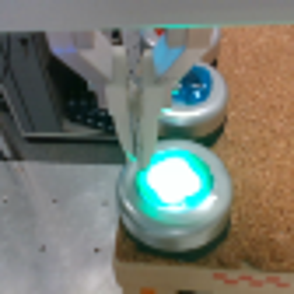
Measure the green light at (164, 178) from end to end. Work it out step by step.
True span ≈ 4.2 cm
Endpoints: (138, 178), (211, 178)
Span in pixels = 211 − 138 = 73 px
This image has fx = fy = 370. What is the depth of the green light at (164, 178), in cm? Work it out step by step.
Depth = focal length × true span ÷ span in pixels = 370 × 4.2 ÷ 73 = 21.3 cm
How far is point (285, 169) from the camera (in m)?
0.258
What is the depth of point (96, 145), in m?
1.863
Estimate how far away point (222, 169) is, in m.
0.216
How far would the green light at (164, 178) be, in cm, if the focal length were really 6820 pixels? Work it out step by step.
Depth = focal length × true span ÷ span in pixels = 6820 × 4.2 ÷ 73 = 392.4 cm
